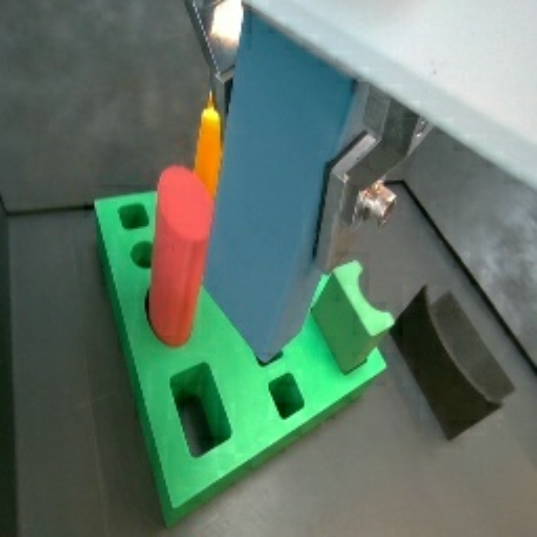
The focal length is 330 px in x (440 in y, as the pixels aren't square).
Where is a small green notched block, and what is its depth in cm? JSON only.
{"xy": [349, 326], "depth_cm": 30.0}
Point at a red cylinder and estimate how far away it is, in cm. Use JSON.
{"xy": [183, 204], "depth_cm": 21.7}
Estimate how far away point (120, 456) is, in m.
0.268
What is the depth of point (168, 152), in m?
0.415
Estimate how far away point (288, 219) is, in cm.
12.4
